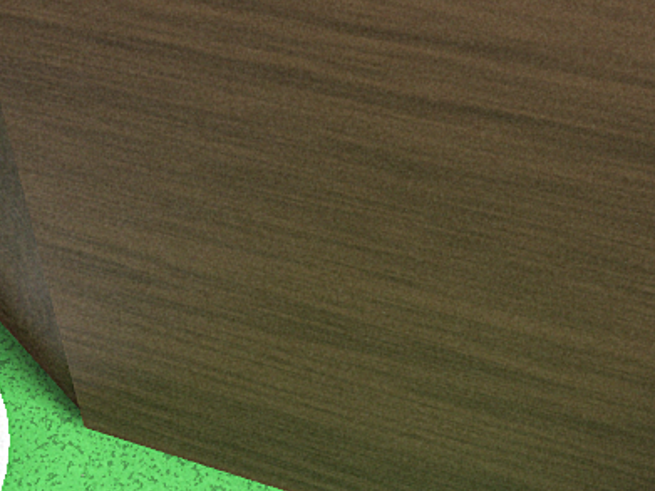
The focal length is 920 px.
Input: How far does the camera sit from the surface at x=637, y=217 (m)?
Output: 0.33
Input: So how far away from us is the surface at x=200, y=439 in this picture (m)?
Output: 0.53
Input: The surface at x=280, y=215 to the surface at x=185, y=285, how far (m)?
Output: 0.08
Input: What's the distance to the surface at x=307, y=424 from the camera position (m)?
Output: 0.48
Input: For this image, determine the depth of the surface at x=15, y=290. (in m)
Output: 0.54
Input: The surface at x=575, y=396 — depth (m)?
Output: 0.41
